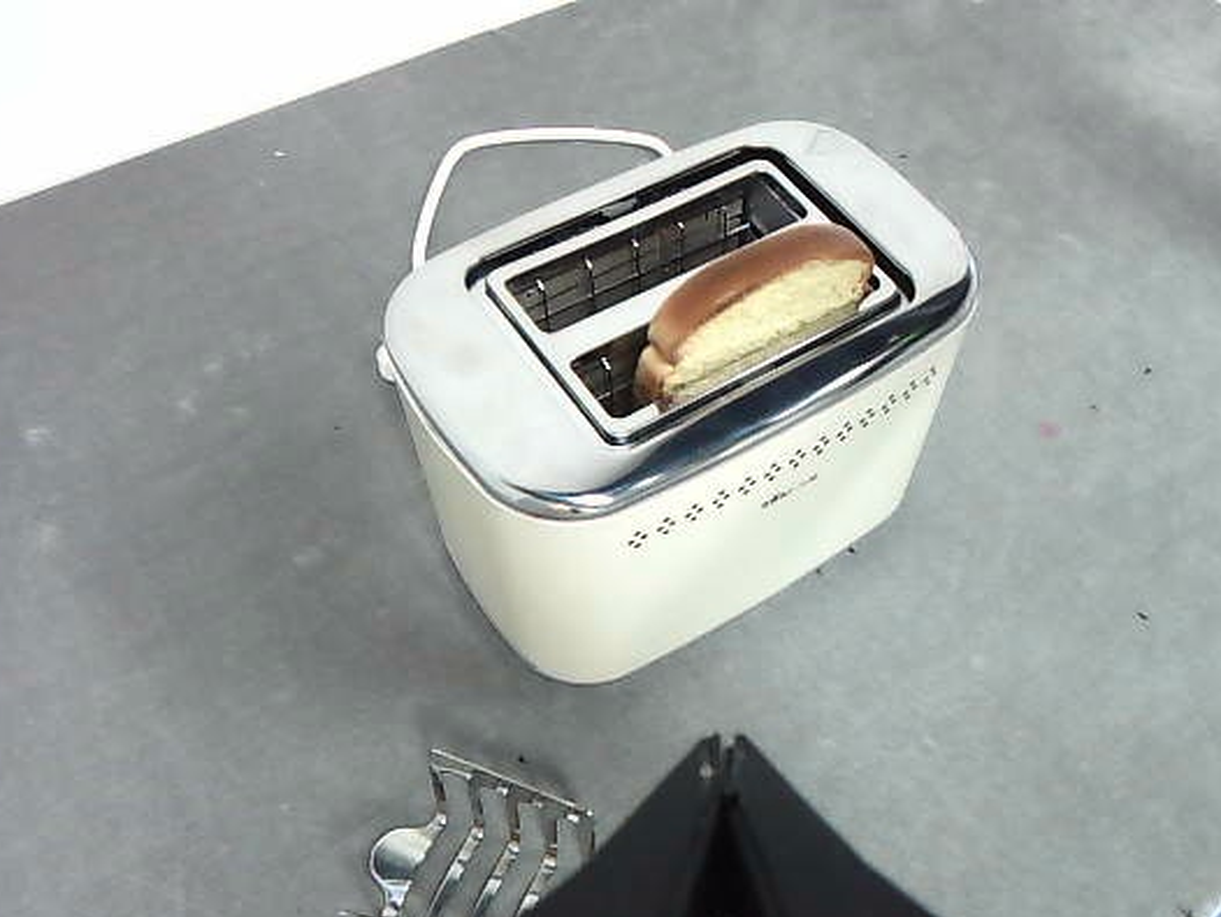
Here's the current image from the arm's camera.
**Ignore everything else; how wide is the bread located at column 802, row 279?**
0.044 m

